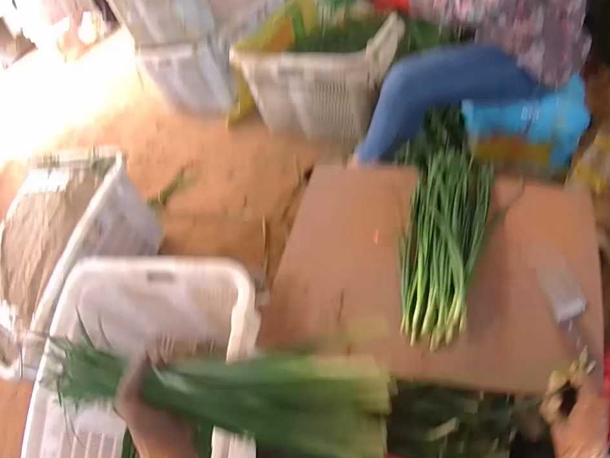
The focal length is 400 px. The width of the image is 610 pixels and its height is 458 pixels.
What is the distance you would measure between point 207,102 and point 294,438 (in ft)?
4.786

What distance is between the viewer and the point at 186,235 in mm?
1234

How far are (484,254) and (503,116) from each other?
474 millimetres

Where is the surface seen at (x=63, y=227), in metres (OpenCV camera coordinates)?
(-0.610, -0.015, 0.860)

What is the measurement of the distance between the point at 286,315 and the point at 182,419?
312 millimetres

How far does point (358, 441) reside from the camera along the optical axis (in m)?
0.391

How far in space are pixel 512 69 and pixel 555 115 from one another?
19.1 centimetres

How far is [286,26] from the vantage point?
1335 mm

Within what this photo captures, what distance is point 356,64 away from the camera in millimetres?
1016

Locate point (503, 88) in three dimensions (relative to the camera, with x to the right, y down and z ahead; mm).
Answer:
(478, -356, 840)

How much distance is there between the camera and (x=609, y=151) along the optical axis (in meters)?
0.863

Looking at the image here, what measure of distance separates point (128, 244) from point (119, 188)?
0.580 ft

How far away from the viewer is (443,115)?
108.4 centimetres

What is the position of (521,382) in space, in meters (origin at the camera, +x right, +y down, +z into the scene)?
(0.357, 0.250, 0.545)

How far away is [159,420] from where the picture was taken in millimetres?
362

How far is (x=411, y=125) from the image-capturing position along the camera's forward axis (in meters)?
0.911

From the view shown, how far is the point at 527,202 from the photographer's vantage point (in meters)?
0.678
